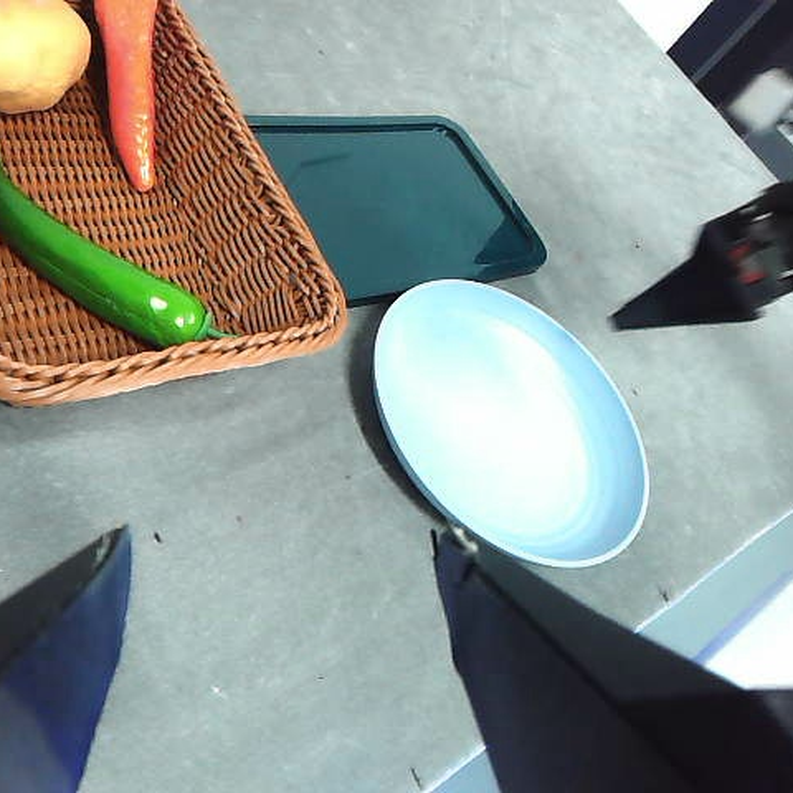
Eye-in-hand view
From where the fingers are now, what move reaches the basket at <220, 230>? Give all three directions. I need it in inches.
left 1.5 in, up 0.4 in, forward 13.0 in
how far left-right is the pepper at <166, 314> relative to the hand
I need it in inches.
left 2.3 in
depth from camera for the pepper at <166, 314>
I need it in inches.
about 14.2 in
